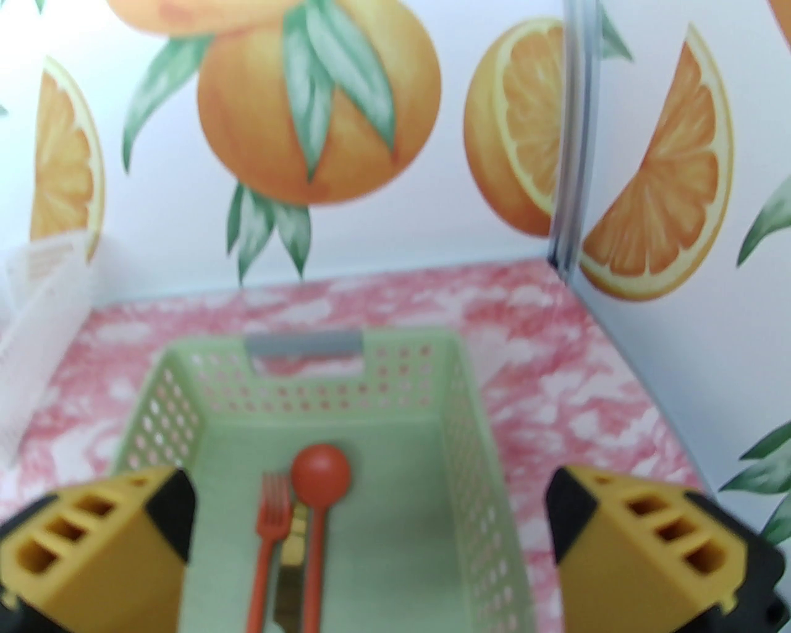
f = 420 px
Does the orange fork at (273, 524) need to be pushed right or left to be horizontally centred in the photo?
Options: left | right
right
The orange fork at (273, 524) is the target. Which way does the green basket at (424, 552) have to move in the image to reach it, right or left?
Options: left | right
left
Is the gripper to the left or right of the spoon at (319, 469) in the image?
Options: left | right
right
